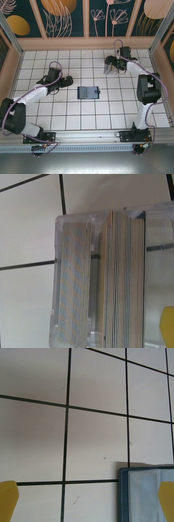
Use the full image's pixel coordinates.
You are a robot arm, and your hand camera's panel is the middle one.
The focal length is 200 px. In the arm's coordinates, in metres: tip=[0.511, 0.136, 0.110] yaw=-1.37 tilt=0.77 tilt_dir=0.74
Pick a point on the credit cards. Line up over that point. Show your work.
Credit cards: pixel (119, 289)
Where the gripper would land: (111, 300)
Offset right in the image ≈ 0.019 m
Offset up in the image ≈ 0.012 m
Image right, in the arm's axes = (cos(yaw), sin(yaw)) = (cos(-1.37), sin(-1.37)) = (0.199, -0.980)
Image up, in the arm's axes = (-sin(yaw), cos(yaw)) = (0.980, 0.199)
Move = offset right * image right + offset up * image up = 0.019 * (0.199, -0.980) + 0.012 * (0.980, 0.199) = (0.016, -0.016) m
Target = tip + move = (0.511, 0.136) + (0.016, -0.016) = (0.527, 0.120) m
Length of the move = sqrt(0.016^2 + (-0.016)^2) = 0.023 m
Already lined up (within 0.02 m)? 0.023 >= 0.02, so no
